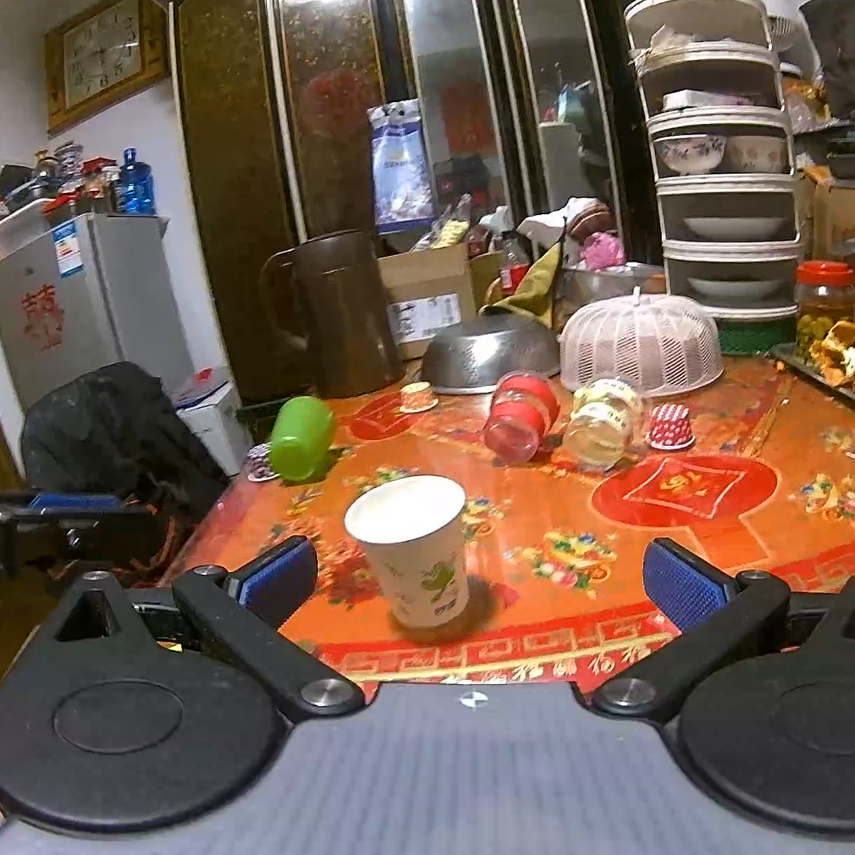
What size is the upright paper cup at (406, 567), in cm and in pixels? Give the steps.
True span ~ 9.7 cm
Edge pixels: (403, 477), (409, 630)
Apparent span = sqrt((409 - 403)**2 + (630 - 477)**2) = 153 px
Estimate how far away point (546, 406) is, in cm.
49.4
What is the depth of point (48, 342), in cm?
116.0
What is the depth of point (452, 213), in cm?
91.9
